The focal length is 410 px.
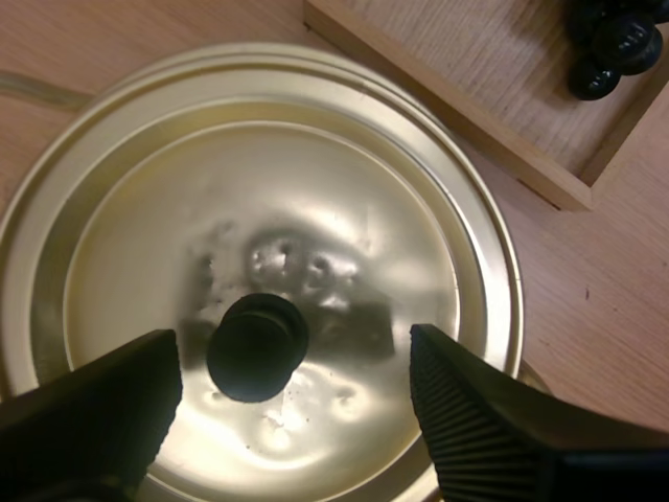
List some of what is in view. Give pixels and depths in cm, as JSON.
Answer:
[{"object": "lid", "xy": [314, 198], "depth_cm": 13.4}]

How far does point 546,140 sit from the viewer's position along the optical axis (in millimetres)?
198

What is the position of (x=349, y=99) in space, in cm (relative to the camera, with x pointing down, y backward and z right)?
(-4.6, -12.5, 0.2)

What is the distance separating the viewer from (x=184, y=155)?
125mm

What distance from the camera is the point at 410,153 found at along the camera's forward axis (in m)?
0.13

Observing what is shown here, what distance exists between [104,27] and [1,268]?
0.12m

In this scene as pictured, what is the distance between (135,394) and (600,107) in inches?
8.99

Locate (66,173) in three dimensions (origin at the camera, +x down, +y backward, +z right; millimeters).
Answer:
(-23, -122, -84)

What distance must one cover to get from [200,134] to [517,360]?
0.13m

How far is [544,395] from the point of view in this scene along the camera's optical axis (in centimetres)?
7.4

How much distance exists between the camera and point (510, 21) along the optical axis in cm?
18.9

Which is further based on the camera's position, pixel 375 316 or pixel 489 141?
pixel 489 141

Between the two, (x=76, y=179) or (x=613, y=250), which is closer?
(x=76, y=179)

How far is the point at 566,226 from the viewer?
0.700ft

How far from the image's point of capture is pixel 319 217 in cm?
13.5

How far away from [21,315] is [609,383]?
277 millimetres

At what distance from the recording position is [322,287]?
0.14 m

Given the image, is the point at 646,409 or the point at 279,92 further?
the point at 646,409
